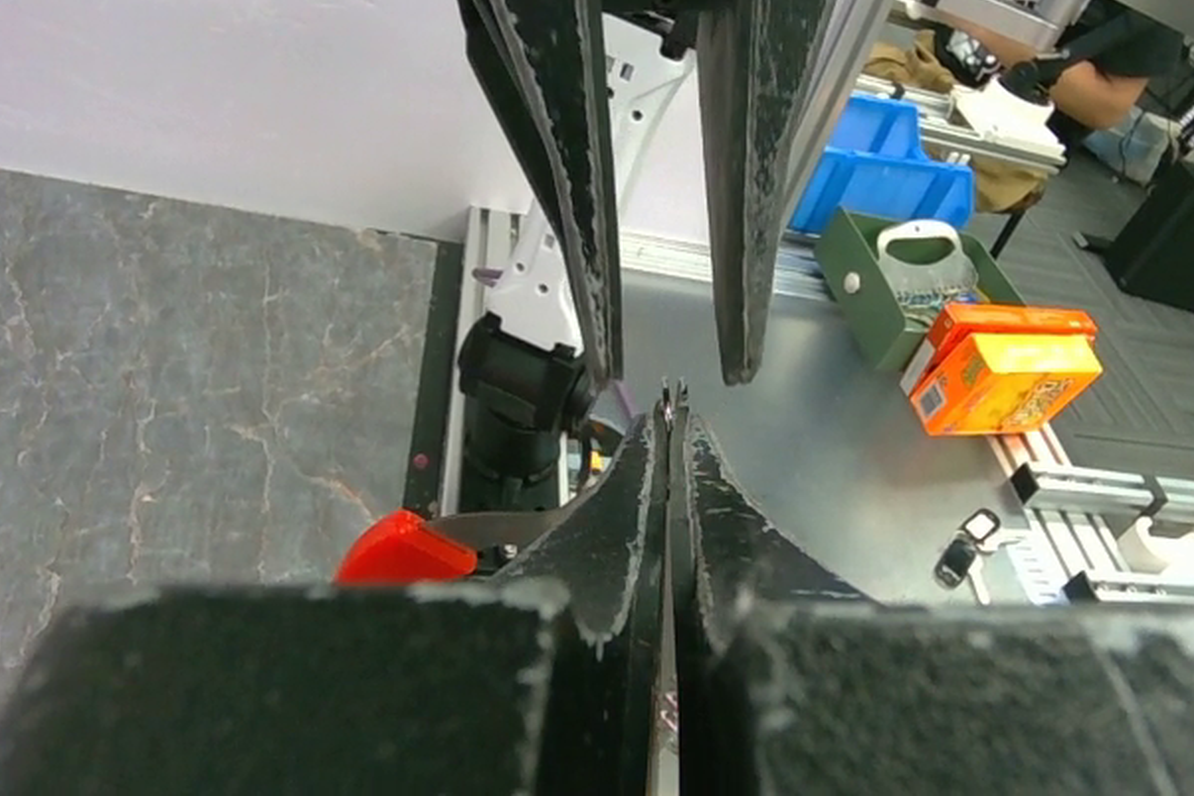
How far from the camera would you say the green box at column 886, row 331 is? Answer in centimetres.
~82.5 centimetres
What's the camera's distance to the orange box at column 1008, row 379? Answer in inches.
~29.3 inches
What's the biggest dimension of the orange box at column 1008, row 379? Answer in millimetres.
~153 millimetres
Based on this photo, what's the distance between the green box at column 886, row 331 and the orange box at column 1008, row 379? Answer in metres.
~0.127 metres
